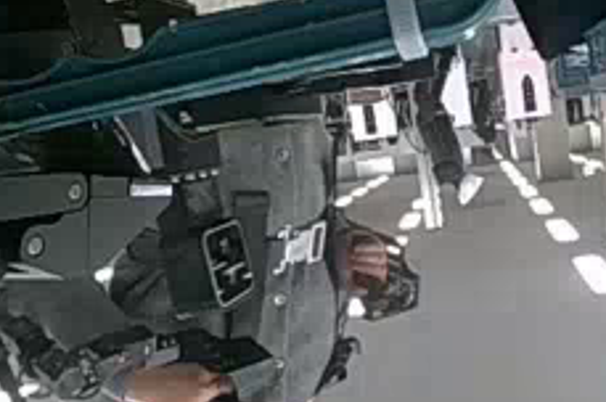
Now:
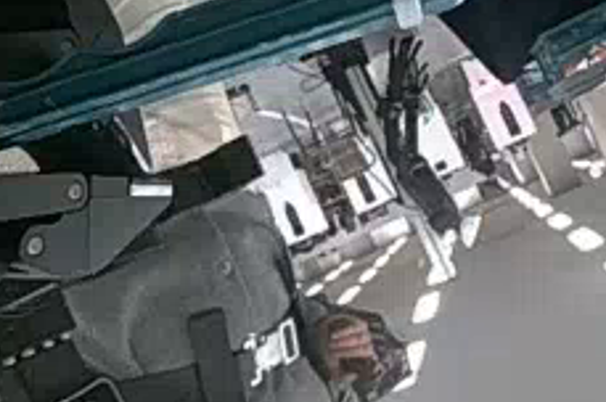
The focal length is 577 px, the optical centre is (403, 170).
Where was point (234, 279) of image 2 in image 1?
[287, 167]
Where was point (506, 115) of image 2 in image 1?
[527, 89]
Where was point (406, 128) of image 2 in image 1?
[438, 72]
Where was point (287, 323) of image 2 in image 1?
[319, 225]
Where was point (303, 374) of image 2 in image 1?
[319, 276]
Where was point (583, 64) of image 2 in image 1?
out of view
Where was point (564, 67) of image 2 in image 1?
out of view
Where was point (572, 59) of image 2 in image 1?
out of view
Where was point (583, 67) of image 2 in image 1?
out of view
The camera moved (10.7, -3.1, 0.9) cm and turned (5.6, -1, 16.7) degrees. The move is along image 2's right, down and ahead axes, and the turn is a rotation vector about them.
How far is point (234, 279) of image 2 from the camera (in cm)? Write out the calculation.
Match in image 1: (287, 167)
Lens distortion: small
Corrected for the turn = (287, 167) rotated by (-5.6, 1, -16.7) degrees = (309, 255)
Parallax in x = 309 - 234 = 75 px
Pixels from centre = 309 - 403 = -94 px
Depth = (focal length * move right - pixels from centre * move ahead) / parallax = (577 * 10.7 - (-94) * 0.9) / 75 = (6173.9 - (-84.6)) / 75 = 6258.5 / 75 = 83.4 cm
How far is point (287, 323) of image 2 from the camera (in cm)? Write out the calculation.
Match in image 1: (319, 225)
Lens distortion: small
Corrected for the turn = (319, 225) rotated by (-5.6, 1, -16.7) degrees = (356, 302)
Parallax in x = 356 - 287 = 69 px
Pixels from centre = 356 - 403 = -47 px
Depth = (focal length * move right - pixels from centre * move ahead) / parallax = (577 * 10.7 - (-47) * 0.9) / 69 = (6173.9 - (-42.3)) / 69 = 6216.2 / 69 = 90.1 cm
